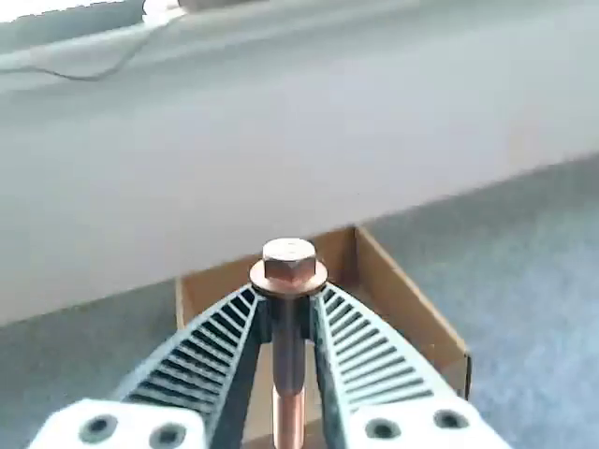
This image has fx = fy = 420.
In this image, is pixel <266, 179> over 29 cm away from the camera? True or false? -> True
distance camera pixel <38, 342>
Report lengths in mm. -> Looks like 408 mm.
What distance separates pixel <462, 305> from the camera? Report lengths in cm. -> It's roughly 41.4 cm from the lens.
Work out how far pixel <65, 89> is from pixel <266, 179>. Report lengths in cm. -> Roughly 21.0 cm in a straight line.
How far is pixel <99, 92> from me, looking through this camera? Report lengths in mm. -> 391 mm, roughly.
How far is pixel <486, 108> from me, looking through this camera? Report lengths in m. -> Close to 0.504 m.
